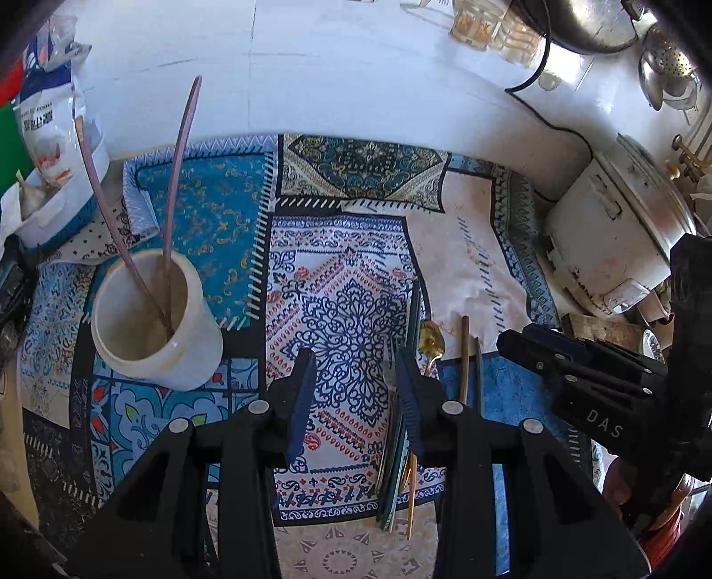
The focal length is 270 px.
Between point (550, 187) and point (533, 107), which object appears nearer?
point (533, 107)

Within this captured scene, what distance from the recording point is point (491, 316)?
0.311 m

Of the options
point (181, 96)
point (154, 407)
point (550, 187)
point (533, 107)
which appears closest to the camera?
point (154, 407)

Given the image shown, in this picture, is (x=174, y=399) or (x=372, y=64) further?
(x=372, y=64)

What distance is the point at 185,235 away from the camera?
274 mm

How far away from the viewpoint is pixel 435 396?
0.284 ft

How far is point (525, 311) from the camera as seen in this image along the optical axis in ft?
1.074

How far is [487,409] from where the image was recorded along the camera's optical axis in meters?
0.249

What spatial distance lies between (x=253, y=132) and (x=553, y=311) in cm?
51.3

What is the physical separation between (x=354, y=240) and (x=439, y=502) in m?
0.303

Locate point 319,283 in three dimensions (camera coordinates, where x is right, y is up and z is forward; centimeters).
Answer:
(-3.8, 0.4, 27.9)

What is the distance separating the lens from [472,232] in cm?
38.4

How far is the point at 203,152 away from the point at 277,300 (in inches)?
9.21

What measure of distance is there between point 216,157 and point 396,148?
0.251 metres

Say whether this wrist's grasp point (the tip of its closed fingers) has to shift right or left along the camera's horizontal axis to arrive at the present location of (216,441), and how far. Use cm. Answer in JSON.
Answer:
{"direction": "left", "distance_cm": 4.2}

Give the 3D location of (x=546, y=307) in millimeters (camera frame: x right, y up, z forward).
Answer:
(292, -32, 348)

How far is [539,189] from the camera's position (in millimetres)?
416

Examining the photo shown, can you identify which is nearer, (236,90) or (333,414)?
(333,414)

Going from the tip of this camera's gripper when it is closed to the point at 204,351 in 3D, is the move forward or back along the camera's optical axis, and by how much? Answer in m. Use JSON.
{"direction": "forward", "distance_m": 0.045}

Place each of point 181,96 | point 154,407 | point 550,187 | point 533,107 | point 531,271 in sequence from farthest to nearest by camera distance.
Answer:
point 550,187
point 531,271
point 533,107
point 181,96
point 154,407

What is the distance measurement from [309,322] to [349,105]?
0.269 meters

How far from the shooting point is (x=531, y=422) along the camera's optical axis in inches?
2.54

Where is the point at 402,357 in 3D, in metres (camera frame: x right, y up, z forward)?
(0.019, -0.030, 0.111)

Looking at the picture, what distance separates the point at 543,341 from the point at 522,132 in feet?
1.165

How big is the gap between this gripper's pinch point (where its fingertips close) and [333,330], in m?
0.133

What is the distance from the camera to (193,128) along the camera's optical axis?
0.909 ft

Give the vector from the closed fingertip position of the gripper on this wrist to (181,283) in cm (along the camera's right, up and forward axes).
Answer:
(-11.9, 3.7, 2.9)
